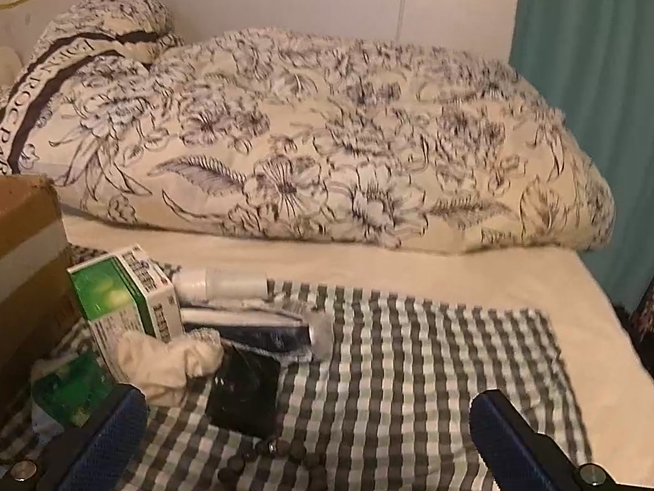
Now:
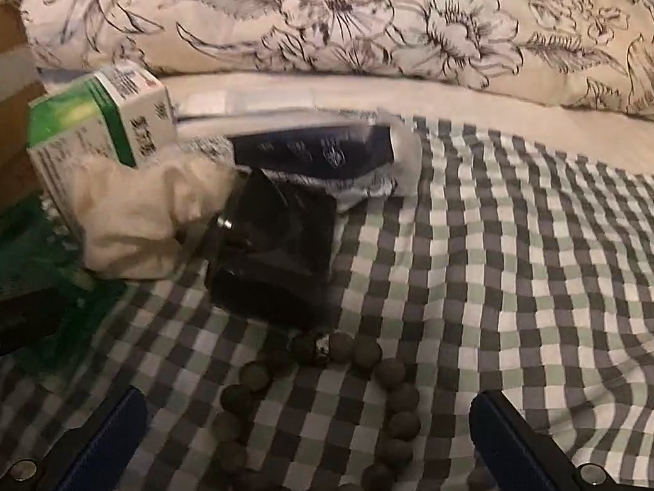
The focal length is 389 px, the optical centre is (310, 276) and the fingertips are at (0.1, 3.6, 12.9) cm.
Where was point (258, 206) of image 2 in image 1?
[235, 371]
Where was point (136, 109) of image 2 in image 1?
[156, 299]
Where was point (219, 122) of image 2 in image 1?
[208, 313]
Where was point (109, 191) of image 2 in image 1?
[144, 355]
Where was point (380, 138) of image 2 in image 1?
[302, 334]
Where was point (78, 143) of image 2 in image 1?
[120, 320]
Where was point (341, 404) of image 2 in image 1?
[284, 477]
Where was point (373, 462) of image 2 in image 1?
out of view
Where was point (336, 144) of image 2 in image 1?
[278, 336]
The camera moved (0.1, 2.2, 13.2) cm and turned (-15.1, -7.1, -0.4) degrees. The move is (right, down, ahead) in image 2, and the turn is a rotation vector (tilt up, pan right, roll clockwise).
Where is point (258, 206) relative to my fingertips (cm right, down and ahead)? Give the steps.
In image 1: (235, 371)
Lens distortion: small
With the camera's turn undone = (235, 371) rotated by (15.1, 7.1, 0.4) degrees = (285, 266)
Parallax in y = 266 - 206 = 60 px
Pixels from centre = 266 - 276 = -10 px
Depth = (focal length * move down - pixels from centre * move ahead) / parallax = (389 * 2.2 - (-10) * 13.2) / 60 = (855.8 - (-132)) / 60 = 987.8 / 60 = 16.5 cm
Right of the camera = (x - centre x) * depth / focal length = (258 - 310) * 16.5 / 389 = -2.2 cm
Down from the camera = (y - centre y) * depth / focal length = (206 - 276) * 16.5 / 389 = -3.0 cm
From the fingertips = (right, down, depth) - fingertips = (-2.2, -3.0, 16.5) - (0.1, 3.6, 12.9) = (-2.3, -6.6, 3.6) cm
Would closing now pinch that exact spot? no
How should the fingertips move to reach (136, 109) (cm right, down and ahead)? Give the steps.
In image 1: (156, 299)
Lens distortion: too large to triangulate
Depth: about 16.6 cm
Right of the camera: about -8.6 cm
Down from the camera: about -8.3 cm
From the fingertips = (right, down, depth) - fingertips = (-8.6, -8.3, 16.6) - (0.1, 3.6, 12.9) = (-8.7, -11.9, 3.7) cm
Would closing now pinch that exact spot? no
